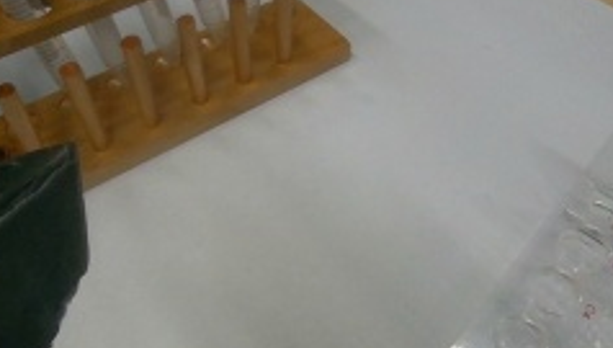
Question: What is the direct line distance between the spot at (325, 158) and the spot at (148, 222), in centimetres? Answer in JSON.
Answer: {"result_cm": 10}

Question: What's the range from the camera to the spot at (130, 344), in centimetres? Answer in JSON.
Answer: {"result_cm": 25}

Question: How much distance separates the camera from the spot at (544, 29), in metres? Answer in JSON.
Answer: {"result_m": 0.39}

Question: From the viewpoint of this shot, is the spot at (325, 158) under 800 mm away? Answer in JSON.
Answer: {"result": true}

